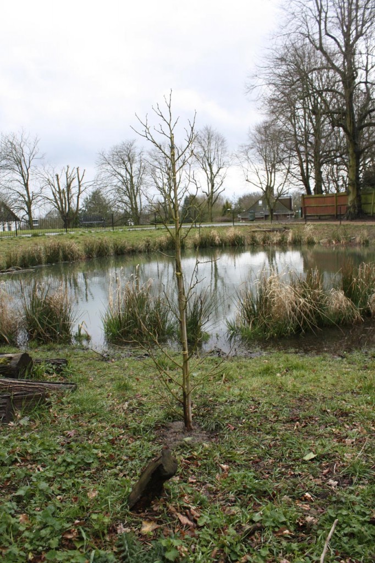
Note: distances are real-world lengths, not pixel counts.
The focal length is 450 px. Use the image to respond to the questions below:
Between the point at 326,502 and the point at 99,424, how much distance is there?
170 centimetres

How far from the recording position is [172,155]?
299cm

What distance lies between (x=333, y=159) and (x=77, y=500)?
3164 centimetres

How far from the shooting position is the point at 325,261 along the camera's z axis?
50.9 feet

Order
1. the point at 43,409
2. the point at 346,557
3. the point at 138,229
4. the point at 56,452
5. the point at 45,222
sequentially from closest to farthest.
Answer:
the point at 346,557
the point at 56,452
the point at 43,409
the point at 138,229
the point at 45,222

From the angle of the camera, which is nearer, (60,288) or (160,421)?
(160,421)

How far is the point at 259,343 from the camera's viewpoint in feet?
22.0

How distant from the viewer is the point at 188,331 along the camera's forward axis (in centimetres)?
685

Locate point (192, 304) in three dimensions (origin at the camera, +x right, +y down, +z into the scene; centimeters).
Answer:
(10, 43, 827)

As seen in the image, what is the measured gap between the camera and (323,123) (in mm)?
28016

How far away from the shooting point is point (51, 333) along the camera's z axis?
7.32m

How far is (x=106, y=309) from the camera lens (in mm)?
8609

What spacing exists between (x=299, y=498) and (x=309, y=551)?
1.25 ft

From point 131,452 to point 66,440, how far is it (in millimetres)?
499

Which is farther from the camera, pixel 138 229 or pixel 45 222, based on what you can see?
pixel 45 222

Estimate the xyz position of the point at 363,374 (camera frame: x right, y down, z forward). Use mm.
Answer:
(1780, 941, 4508)

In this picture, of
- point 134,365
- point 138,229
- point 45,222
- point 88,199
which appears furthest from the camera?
point 88,199

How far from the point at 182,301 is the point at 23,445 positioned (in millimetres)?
1424

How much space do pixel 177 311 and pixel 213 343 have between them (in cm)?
134

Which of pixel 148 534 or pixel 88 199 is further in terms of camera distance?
pixel 88 199

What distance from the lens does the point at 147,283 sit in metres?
9.12

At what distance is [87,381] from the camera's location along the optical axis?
4590 millimetres

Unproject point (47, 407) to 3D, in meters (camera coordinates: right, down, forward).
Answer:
(-1.16, 1.04, 3.69)
